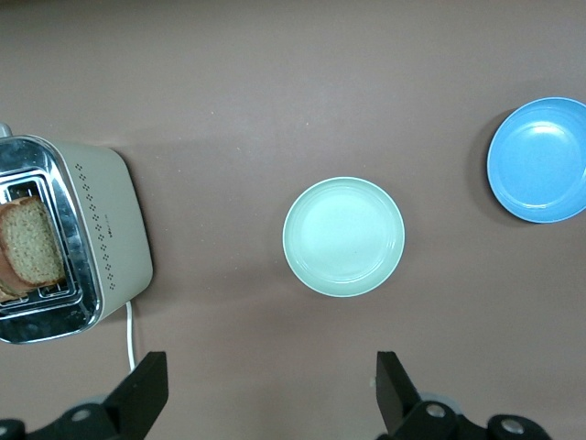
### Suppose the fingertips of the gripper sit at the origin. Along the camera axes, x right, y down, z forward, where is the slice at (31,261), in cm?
(-29.6, -1.8, 24.2)

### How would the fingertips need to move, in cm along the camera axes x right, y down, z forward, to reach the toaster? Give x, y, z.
(-25.9, -11.4, 28.1)

